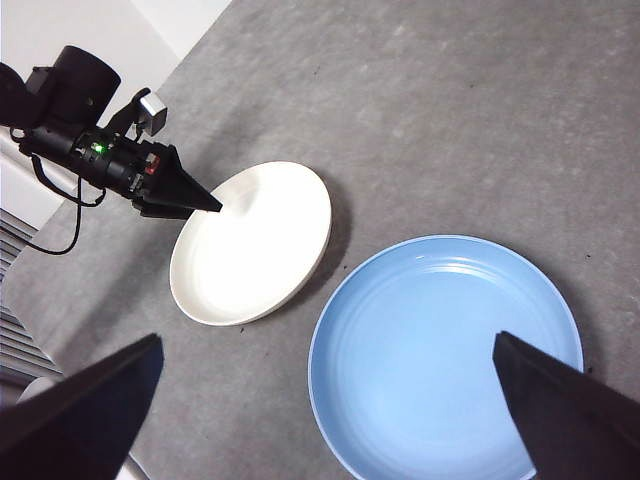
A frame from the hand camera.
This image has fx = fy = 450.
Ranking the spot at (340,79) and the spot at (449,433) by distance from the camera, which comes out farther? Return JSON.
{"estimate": "spot at (340,79)"}
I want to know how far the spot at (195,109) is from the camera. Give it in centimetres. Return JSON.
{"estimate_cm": 72}
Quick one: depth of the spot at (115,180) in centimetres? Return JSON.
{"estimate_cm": 43}
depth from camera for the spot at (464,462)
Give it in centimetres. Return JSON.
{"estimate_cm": 31}
